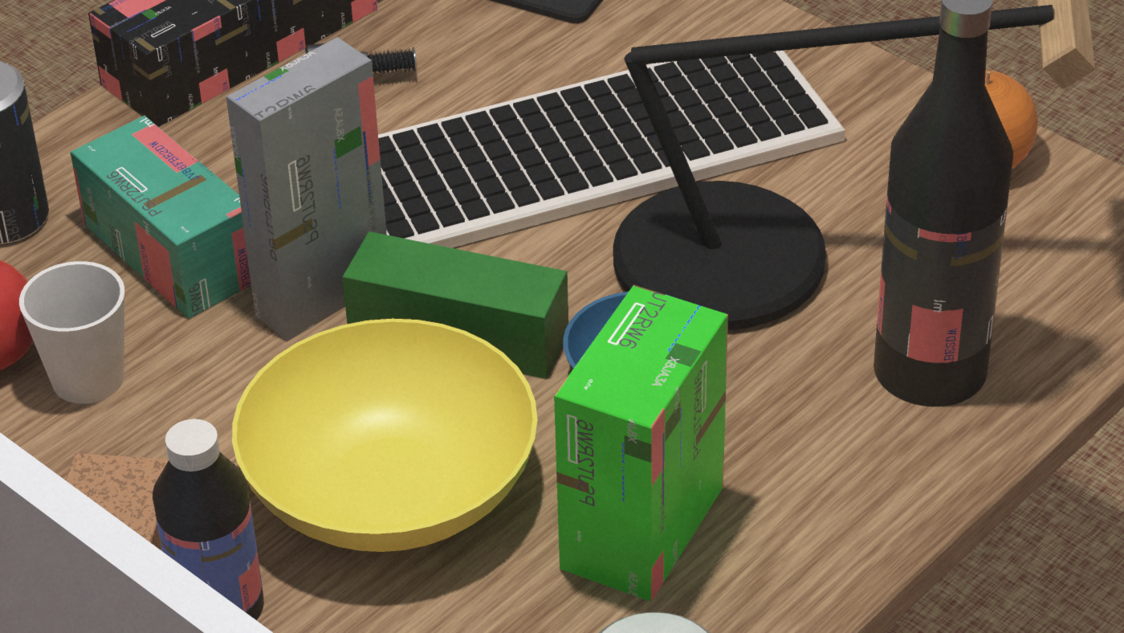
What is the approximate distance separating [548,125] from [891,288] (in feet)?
1.163

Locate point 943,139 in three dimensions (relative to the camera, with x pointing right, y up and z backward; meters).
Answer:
(0.233, 0.108, -1.618)

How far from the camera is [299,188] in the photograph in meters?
1.741

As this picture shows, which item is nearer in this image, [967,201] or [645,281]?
[967,201]

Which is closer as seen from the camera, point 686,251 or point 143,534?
point 143,534

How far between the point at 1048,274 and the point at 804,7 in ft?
4.301

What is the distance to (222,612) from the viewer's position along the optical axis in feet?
3.847

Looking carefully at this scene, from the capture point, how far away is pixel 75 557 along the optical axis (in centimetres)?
122.2

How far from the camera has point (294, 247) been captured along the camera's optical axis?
176.7 cm

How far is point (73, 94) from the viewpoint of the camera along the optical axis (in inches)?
118.87

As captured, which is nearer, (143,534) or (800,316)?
(143,534)

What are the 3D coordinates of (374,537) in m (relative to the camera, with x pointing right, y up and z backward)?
(-0.113, -0.133, -1.603)

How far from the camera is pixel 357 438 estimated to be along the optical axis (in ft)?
5.690

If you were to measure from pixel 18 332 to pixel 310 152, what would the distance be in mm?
231

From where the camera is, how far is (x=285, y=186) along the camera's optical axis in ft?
5.679

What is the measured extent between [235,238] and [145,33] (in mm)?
228

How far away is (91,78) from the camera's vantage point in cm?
304.1

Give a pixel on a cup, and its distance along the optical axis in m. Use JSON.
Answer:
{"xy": [78, 328], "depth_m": 1.714}
